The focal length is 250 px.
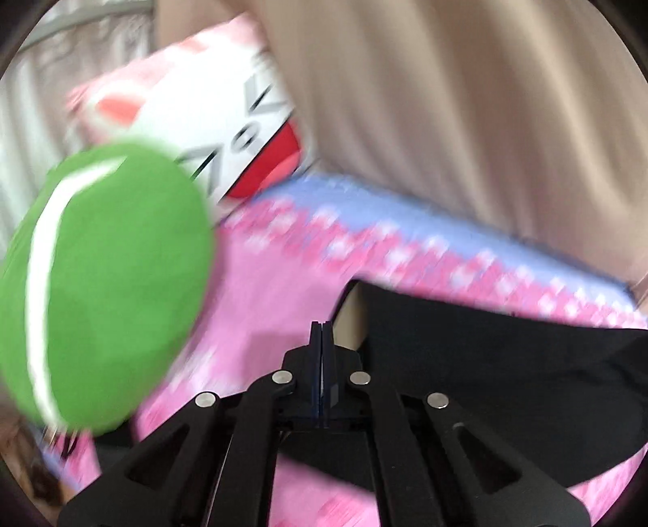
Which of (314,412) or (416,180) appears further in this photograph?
(416,180)

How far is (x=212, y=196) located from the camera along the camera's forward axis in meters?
0.351

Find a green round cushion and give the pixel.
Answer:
[101,284]

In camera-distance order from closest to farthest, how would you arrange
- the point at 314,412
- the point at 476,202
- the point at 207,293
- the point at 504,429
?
1. the point at 314,412
2. the point at 504,429
3. the point at 207,293
4. the point at 476,202

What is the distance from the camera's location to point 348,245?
1.234ft

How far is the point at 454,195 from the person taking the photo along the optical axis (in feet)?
1.280

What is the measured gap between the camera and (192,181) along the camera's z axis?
24.5 cm

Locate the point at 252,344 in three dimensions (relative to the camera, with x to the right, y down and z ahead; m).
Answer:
(-0.077, 0.087, 0.254)

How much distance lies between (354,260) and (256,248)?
5.69 inches

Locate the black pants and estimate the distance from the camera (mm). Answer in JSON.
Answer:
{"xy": [506, 365], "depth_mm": 193}

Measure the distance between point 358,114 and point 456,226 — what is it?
0.274 metres

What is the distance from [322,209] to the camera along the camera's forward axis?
43.6cm

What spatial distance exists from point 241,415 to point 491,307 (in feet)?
1.186

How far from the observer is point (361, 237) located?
39.0 cm

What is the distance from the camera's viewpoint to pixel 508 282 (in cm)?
33.3

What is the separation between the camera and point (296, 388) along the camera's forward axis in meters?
0.078

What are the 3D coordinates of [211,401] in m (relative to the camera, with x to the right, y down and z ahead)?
(-0.034, 0.042, 0.062)

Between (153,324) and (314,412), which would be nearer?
(314,412)

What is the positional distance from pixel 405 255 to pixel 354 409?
1.068 ft
